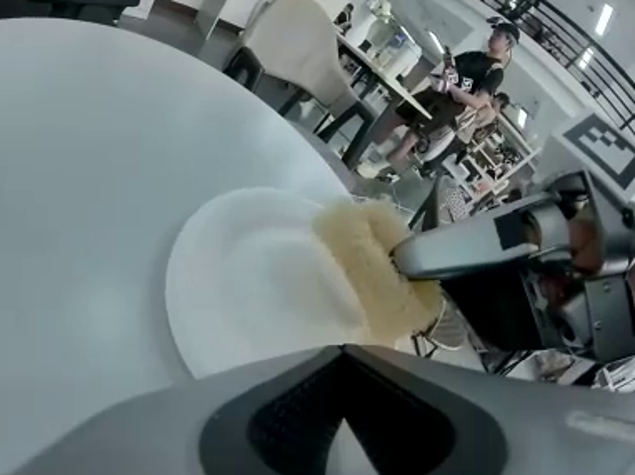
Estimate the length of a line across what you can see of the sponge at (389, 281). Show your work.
Real size ≈ 9.4 cm
Edges: (347, 201), (414, 330)
Size in pixels = √((414 - 347)² + (330 - 201)²) = 145 px
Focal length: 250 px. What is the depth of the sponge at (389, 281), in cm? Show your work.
Depth = focal length × real size / size in pixels = 250 × 9.4 / 145 = 16.2 cm
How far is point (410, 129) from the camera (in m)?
1.85
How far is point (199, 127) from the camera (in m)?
0.18
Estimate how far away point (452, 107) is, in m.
1.66
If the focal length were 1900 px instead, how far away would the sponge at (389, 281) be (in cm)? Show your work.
Depth = focal length × real size / size in pixels = 1900 × 9.4 / 145 = 123.2 cm
